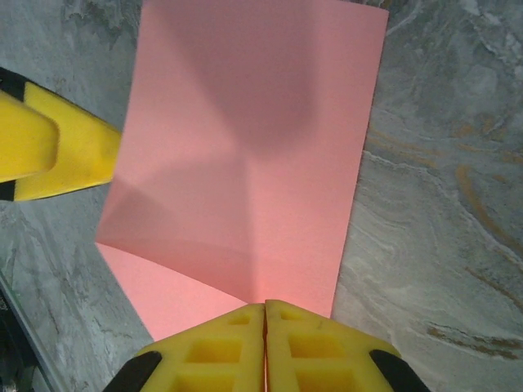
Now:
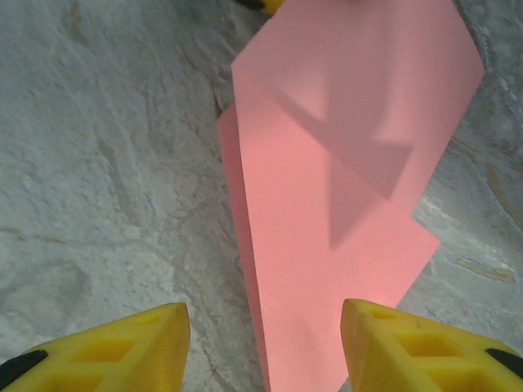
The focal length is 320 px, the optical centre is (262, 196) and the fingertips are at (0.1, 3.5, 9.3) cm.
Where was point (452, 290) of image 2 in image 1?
[425, 371]
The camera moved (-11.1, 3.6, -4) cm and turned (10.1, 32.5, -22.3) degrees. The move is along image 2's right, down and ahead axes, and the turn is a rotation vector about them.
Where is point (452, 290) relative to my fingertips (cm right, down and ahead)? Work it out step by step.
Same point in image 1: (425, 371)
Lens distortion: small
Corrected for the turn = (425, 371) rotated by (-10.1, -32.5, 22.3) degrees = (149, 457)
Parallax in x = 149 - 452 = -303 px
Pixels from centre = 149 - 262 = -113 px
Depth = (focal length · move right - pixels from centre · move ahead) / parallax = (320 · (-11.1) - (-113) · (-4)) / (-303) = (-3552 - 452) / (-303) = -4004 / (-303) = 13.2 cm
Right of the camera = (x - centre x) · depth / focal length = (452 - 262) · 13.2 / 320 = 7.8 cm
Down from the camera = (y - centre y) · depth / focal length = (290 - 196) · 13.2 / 320 = 3.9 cm
From the fingertips = (right, down, depth) - fingertips = (7.8, 3.9, 13.2) - (0.1, 3.5, 9.3) = (7.7, 0.4, 3.9) cm
Would closing now pinch that exact spot? no
